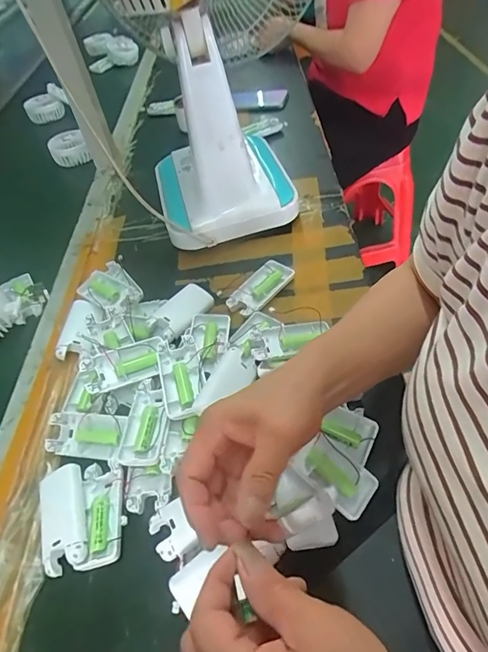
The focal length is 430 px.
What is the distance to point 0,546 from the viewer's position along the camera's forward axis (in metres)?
0.39

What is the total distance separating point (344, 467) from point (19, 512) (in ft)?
1.02

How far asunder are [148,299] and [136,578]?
33.7 cm

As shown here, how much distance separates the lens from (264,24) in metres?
0.57

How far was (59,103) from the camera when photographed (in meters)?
1.09

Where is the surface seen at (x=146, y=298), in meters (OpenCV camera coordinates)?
(-0.135, -0.038, 0.599)

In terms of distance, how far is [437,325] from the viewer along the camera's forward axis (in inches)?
12.07

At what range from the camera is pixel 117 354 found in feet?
1.58

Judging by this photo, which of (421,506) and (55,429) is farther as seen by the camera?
(55,429)

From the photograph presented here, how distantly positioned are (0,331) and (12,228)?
773 mm

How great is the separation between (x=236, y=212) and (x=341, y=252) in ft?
0.52

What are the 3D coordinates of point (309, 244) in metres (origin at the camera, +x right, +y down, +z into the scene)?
(0.093, -0.116, 0.617)

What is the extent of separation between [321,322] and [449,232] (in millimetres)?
214

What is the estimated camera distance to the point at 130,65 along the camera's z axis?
4.480ft

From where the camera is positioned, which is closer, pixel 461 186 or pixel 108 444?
pixel 461 186

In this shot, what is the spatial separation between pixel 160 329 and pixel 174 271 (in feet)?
0.46

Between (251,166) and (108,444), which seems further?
(251,166)

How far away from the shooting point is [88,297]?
0.60 m

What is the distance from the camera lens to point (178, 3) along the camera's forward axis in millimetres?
453

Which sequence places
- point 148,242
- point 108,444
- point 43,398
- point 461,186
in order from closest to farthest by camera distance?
1. point 461,186
2. point 108,444
3. point 43,398
4. point 148,242

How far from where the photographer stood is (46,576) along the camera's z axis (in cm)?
38.0

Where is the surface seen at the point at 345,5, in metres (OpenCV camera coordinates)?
(0.233, -0.732, 0.993)

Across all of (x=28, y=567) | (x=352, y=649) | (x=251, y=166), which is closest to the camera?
(x=352, y=649)
